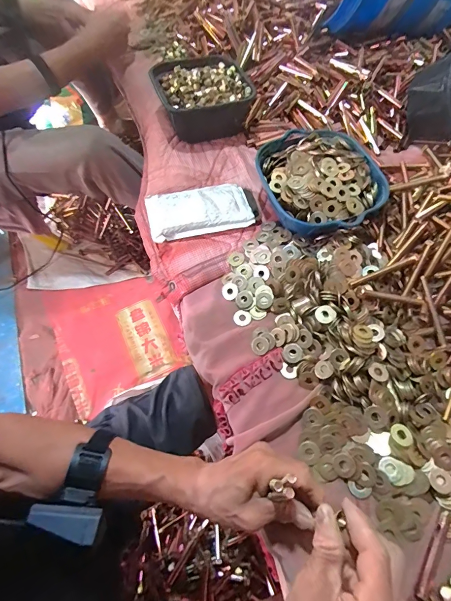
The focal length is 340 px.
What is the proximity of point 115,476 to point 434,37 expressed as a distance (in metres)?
1.00

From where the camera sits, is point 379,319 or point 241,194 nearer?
point 379,319

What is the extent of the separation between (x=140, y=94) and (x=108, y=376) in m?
0.68

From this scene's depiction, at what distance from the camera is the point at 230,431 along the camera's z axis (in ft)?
1.50

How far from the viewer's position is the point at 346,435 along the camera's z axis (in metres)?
0.41

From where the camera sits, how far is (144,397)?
0.58 metres

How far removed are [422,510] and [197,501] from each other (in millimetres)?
248

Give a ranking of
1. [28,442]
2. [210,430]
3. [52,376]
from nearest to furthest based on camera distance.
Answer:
[28,442], [210,430], [52,376]

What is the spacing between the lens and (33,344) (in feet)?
3.11

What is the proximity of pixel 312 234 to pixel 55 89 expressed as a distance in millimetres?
579

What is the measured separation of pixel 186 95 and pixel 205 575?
2.881ft

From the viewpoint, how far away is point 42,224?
2.916 ft

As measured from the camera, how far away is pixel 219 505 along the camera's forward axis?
35.0cm

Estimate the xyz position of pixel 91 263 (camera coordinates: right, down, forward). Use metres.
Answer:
(-0.412, -0.117, 1.054)

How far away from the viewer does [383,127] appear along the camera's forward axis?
640mm

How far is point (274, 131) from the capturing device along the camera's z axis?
65.9 cm

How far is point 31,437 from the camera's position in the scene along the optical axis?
1.164ft

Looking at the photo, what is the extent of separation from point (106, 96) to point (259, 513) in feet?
3.80

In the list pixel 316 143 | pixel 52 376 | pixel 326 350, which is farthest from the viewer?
pixel 52 376

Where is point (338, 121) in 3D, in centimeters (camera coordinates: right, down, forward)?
(23.0, -36.3, 65.9)

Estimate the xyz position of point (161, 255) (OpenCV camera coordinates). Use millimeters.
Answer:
(-99, -70, 523)

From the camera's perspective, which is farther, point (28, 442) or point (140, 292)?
point (140, 292)

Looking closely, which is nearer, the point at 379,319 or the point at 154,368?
the point at 379,319
